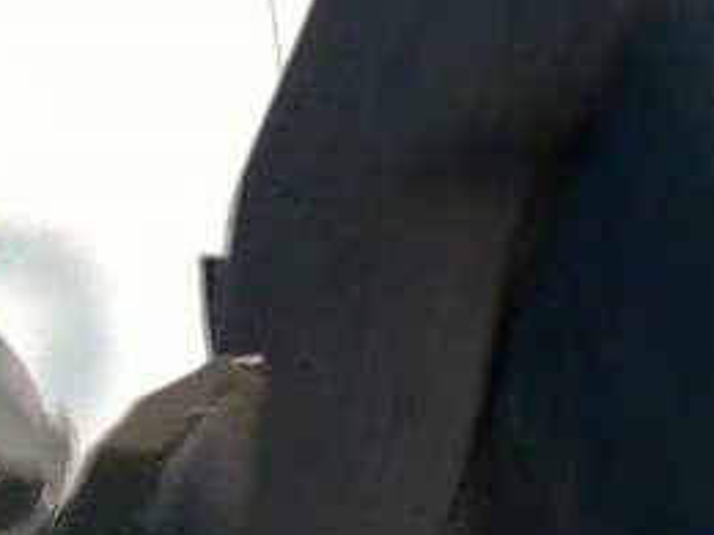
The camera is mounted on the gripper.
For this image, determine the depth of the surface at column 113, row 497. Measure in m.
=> 0.085 metres
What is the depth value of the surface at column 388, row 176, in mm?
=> 117 millimetres
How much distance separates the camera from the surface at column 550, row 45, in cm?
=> 9.9 centimetres
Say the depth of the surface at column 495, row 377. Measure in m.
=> 0.119 metres
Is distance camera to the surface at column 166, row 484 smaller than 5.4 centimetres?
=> no
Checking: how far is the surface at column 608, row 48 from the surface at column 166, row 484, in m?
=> 0.051 metres
